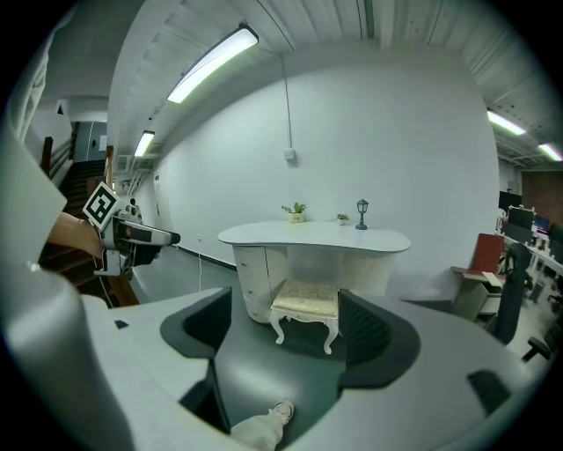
Query: Depth check: is the spot at pixel (241, 191) in front of the stool seen at (306, 305) from the camera's point of view? True or false?
Result: False.
Query: Tell me which of the spot at pixel (343, 276) and the spot at pixel (268, 323) is more distant from the lens.
Result: The spot at pixel (268, 323).
Query: Guess how far the spot at pixel (326, 191) is from the lens. No need to be exact.
Result: 105 centimetres.
Query: What's the depth of the spot at pixel (361, 282) in this frame? No need to be exact.
Result: 62 centimetres.
Query: Measure how far the spot at pixel (241, 191) and the spot at pixel (268, 323) are from each other. No need to be exact.
Result: 133 centimetres.
Query: camera to the spot at pixel (232, 283) distance pls
No need to be exact.
Result: 153 centimetres.
Query: Could you estimate how far the spot at pixel (314, 193) is from the camera? No need to be exact.
Result: 110 centimetres.
